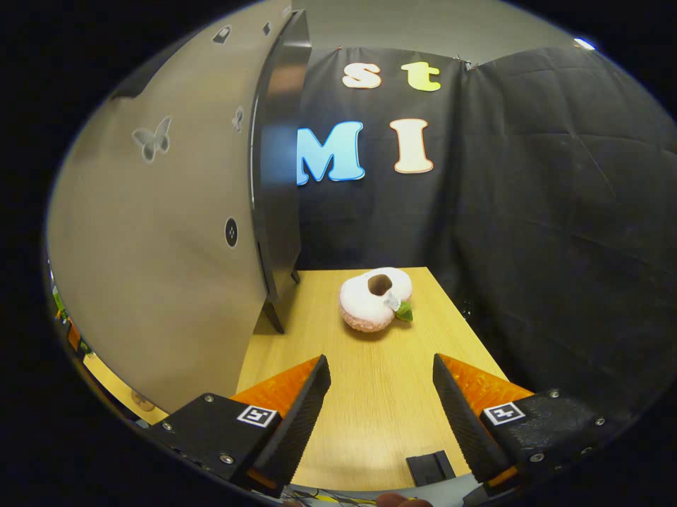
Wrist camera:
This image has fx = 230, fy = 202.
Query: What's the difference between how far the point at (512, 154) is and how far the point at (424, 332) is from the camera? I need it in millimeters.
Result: 101
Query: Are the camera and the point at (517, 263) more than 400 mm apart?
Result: Yes
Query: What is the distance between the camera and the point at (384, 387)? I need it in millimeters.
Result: 301
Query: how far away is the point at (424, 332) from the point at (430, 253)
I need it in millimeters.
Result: 500
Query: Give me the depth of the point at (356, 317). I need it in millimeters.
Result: 402
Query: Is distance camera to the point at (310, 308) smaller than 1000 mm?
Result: Yes
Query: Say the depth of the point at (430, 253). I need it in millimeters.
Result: 839
